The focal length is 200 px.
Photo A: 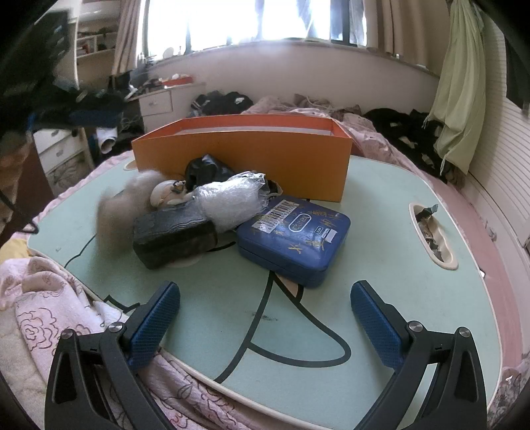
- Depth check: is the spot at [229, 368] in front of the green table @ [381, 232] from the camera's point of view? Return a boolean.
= True
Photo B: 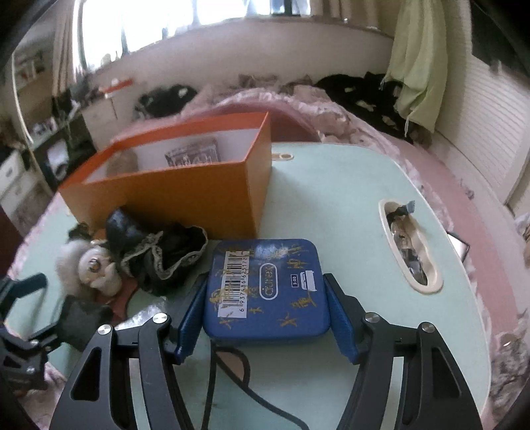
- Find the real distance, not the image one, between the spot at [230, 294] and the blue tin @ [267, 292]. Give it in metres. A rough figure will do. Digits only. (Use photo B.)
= 0.02
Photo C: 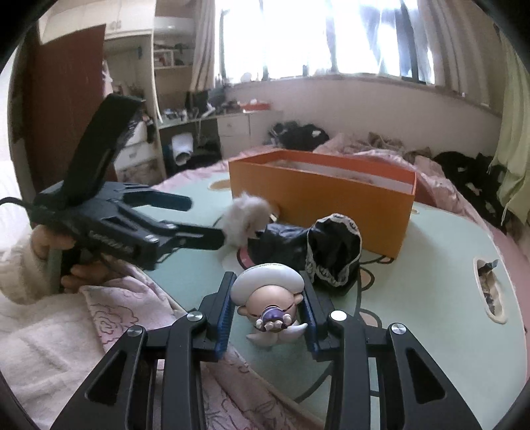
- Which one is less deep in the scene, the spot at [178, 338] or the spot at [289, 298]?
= spot at [178, 338]
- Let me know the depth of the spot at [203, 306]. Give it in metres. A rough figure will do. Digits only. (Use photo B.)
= 0.10
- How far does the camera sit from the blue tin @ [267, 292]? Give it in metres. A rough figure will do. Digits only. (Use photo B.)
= 0.11
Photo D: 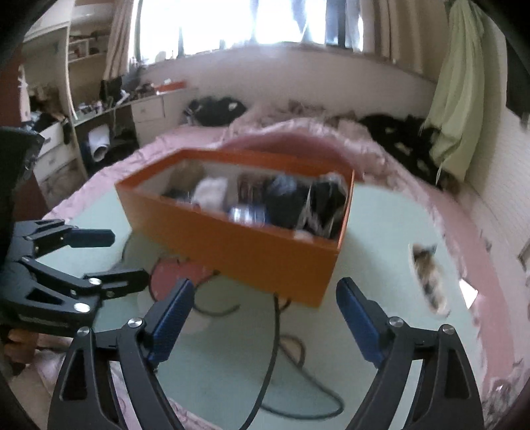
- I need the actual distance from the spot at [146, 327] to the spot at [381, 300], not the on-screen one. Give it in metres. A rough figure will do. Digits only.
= 0.19
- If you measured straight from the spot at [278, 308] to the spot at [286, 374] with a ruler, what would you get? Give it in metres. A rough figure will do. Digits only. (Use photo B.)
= 0.05
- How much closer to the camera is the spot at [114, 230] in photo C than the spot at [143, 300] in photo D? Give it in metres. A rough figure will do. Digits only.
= 0.05
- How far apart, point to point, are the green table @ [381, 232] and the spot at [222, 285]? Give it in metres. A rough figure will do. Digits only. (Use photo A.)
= 0.15
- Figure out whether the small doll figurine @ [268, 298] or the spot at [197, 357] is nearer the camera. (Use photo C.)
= spot at [197, 357]
